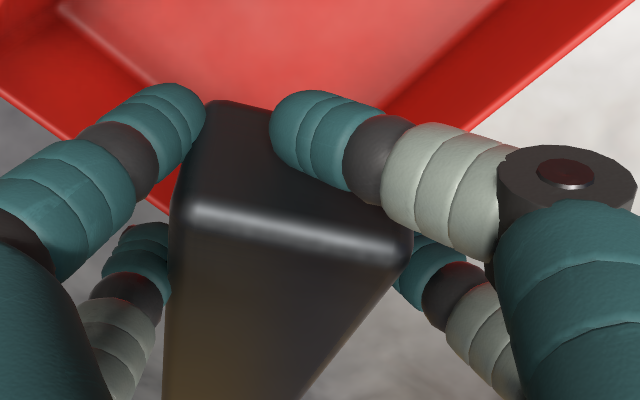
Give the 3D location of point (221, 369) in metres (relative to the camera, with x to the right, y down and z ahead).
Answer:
(-0.030, 0.051, 0.170)

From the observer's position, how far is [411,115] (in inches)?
11.50

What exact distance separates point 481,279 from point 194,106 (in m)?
0.069

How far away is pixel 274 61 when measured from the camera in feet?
1.046

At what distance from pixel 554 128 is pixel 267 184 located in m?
0.280

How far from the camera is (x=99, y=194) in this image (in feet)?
0.289

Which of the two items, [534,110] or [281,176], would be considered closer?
[281,176]

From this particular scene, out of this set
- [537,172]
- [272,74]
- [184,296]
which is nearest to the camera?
[537,172]

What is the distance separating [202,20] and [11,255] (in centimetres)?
26.2

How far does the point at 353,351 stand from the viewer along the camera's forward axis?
0.456 meters

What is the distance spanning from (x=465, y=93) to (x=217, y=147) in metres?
0.178

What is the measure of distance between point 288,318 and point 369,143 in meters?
0.059

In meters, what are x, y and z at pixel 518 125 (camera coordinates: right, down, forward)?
(0.120, -0.045, 0.341)

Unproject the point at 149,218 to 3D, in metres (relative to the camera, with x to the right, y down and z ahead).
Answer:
(-0.118, 0.013, 0.389)

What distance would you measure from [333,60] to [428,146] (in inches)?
9.54

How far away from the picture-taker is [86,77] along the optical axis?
290mm

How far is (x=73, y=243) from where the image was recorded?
0.273 feet

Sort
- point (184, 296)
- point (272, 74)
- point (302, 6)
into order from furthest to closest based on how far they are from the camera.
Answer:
point (272, 74)
point (302, 6)
point (184, 296)

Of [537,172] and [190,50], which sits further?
[190,50]

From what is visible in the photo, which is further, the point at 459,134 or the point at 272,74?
the point at 272,74

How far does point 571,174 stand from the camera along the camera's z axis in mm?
75

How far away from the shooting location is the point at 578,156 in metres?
0.079

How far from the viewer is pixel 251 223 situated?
106mm
